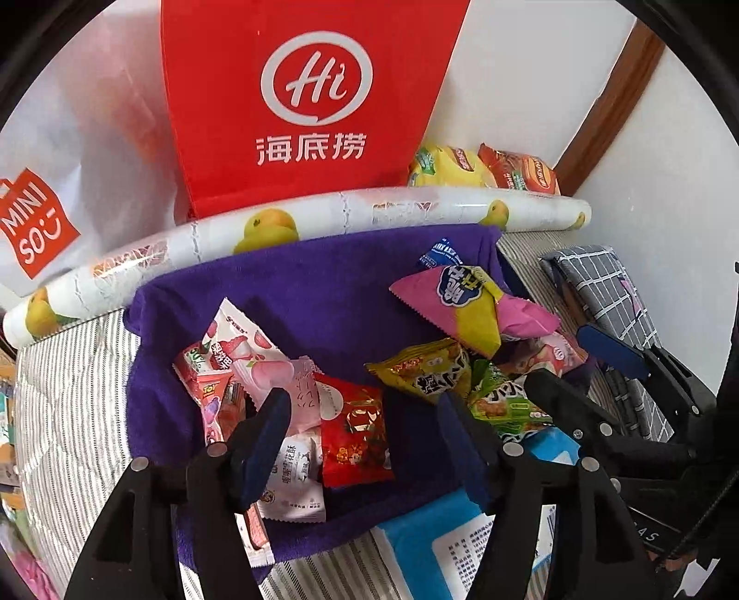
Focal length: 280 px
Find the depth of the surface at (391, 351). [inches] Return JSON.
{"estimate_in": 8.7}
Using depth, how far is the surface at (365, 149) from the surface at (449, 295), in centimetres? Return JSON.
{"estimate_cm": 15.1}
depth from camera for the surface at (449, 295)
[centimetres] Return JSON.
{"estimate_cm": 20.2}
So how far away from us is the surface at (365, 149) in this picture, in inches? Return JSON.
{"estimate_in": 8.8}
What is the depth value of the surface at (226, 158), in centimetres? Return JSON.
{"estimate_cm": 18.5}
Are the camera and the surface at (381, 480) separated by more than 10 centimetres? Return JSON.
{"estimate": true}
